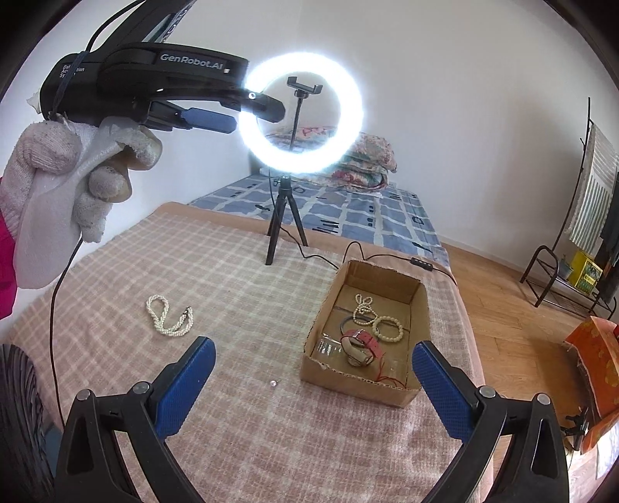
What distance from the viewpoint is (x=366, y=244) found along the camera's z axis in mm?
685

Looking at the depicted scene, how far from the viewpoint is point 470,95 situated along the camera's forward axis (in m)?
1.030

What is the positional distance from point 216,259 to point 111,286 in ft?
0.877

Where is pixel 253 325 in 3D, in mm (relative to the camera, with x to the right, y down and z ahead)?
(-97, 94, 388)

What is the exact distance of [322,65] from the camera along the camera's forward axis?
1.061 feet

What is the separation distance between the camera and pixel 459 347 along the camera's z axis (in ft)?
1.241

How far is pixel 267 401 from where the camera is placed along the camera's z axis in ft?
0.922

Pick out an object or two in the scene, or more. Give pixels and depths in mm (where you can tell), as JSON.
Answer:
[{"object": "pink-and-beige plaid blanket", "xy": [240, 279], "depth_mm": 482}, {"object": "twisted white pearl necklace", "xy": [159, 325]}, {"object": "black tripod", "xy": [296, 120], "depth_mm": 419}]

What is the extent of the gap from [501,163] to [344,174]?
1.248 metres

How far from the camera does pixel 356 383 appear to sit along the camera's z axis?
26.8cm

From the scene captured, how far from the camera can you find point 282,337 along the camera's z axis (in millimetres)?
375

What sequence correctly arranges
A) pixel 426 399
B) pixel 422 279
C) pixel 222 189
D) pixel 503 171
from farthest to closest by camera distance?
pixel 503 171, pixel 222 189, pixel 422 279, pixel 426 399

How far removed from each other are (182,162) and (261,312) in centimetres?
70.6

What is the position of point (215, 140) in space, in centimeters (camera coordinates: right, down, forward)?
(-42.3, -56.7, 88.1)

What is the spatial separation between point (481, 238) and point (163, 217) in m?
2.059

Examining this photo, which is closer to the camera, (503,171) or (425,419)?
(425,419)

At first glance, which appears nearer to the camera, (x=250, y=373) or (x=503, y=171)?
(x=250, y=373)

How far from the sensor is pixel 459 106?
3.653 ft
